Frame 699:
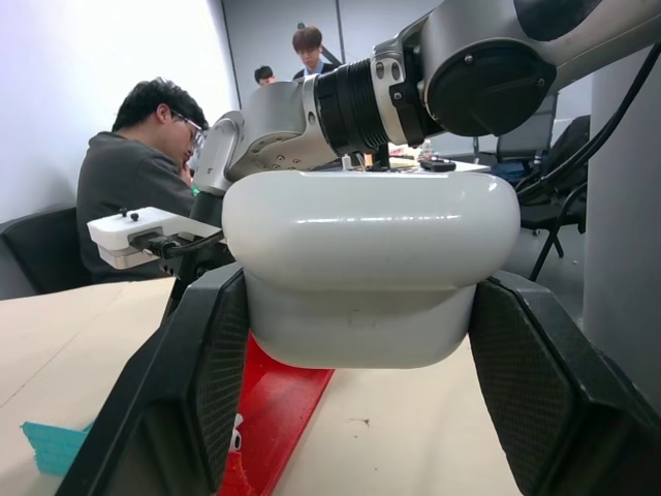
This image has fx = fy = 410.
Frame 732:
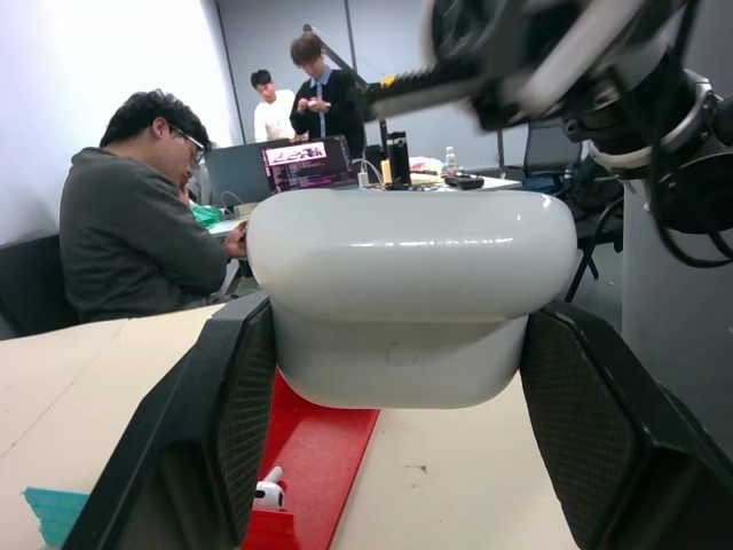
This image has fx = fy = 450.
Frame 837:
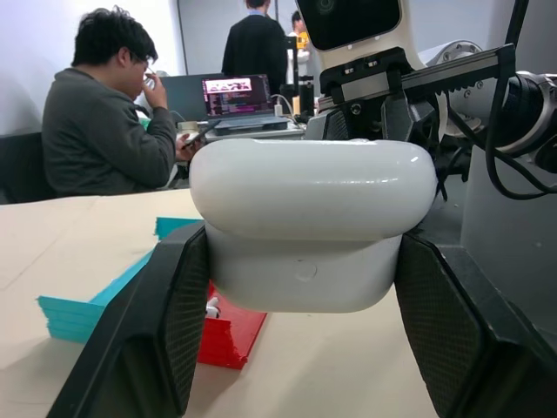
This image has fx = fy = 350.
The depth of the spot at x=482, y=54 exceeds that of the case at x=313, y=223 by 6.3 cm.
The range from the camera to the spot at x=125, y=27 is 93.5 cm.
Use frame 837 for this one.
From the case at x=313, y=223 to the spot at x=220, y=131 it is 127.5 cm.
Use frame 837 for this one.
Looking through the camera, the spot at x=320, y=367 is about 22.6 cm away.
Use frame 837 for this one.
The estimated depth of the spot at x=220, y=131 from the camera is 129.3 cm.
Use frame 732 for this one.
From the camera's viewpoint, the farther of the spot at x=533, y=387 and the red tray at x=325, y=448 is the red tray at x=325, y=448.
